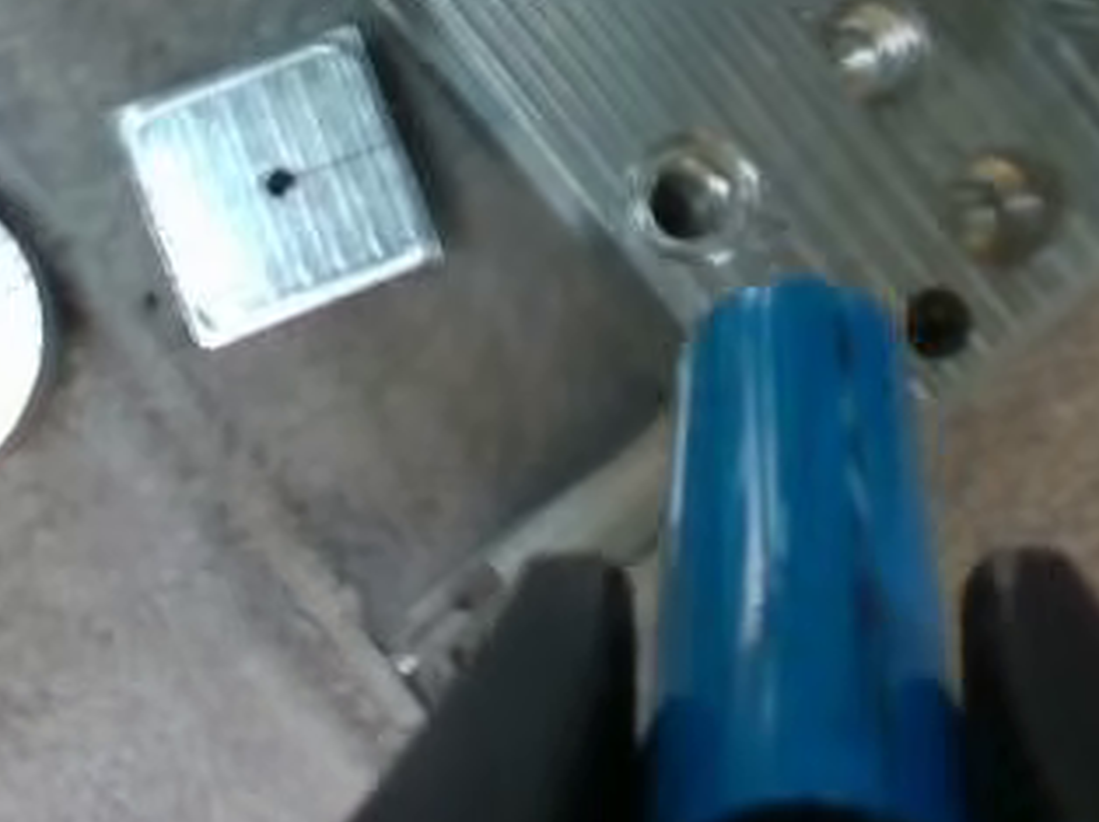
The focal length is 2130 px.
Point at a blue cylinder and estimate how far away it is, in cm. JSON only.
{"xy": [810, 725], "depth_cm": 9.4}
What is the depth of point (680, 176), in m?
0.31
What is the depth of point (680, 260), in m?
0.31
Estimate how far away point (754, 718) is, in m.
0.10
